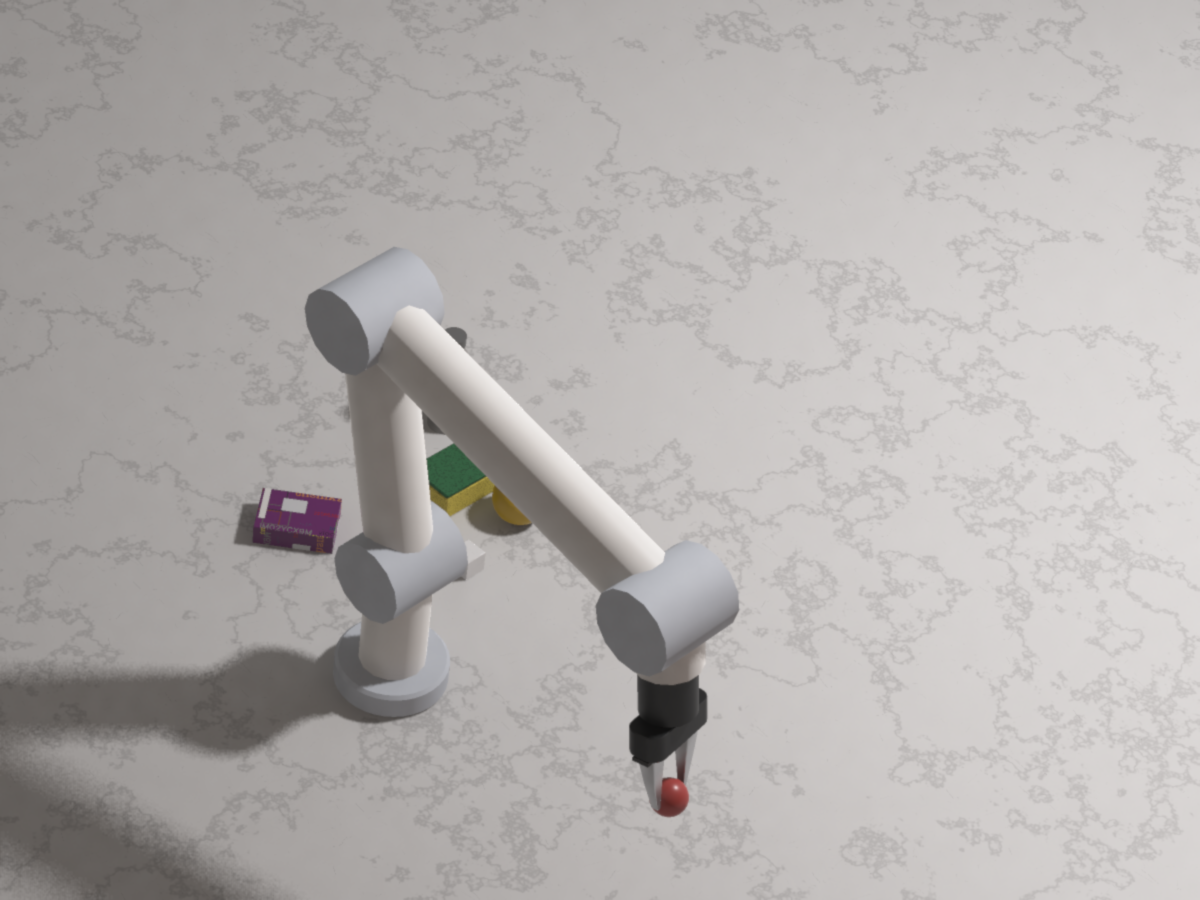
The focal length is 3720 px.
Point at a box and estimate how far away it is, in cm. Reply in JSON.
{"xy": [297, 520], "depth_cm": 438.7}
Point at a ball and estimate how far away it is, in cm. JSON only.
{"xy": [672, 797], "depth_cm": 393.7}
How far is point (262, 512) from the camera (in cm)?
439.1
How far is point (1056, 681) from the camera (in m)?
4.359
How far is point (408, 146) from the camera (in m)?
4.963
